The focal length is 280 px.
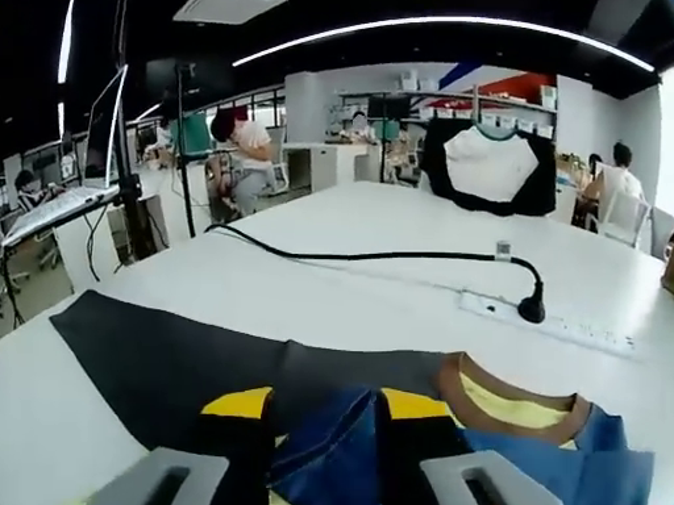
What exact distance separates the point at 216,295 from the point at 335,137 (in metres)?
6.09

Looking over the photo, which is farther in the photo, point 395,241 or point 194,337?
point 395,241

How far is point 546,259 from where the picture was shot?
397 millimetres

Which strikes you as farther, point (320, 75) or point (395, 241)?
point (320, 75)

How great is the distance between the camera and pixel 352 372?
0.649 feet

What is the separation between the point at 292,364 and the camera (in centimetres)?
20.5

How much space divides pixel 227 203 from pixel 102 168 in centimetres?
175.6

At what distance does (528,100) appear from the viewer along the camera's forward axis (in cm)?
332.5

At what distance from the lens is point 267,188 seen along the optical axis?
2.15 meters

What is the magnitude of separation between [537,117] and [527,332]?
4.92 meters

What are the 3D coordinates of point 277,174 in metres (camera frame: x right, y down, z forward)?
(-0.492, -0.655, 2.212)

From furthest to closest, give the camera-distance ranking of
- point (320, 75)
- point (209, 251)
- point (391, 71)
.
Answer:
point (320, 75)
point (391, 71)
point (209, 251)

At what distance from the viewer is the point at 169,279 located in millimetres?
331

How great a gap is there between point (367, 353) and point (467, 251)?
28.6 centimetres

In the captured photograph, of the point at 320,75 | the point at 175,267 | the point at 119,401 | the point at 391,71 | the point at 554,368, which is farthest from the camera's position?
the point at 320,75

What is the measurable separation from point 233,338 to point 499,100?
5118mm

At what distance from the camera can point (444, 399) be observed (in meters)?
0.17

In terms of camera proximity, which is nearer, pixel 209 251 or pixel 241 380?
pixel 241 380

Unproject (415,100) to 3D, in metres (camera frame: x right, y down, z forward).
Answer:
(1.491, -2.878, 4.541)

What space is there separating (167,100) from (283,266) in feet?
5.61

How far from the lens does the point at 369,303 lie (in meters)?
0.29

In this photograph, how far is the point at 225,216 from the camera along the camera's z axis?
2.12 m

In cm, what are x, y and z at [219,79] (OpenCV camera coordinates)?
(-78.5, -119.8, 150.6)
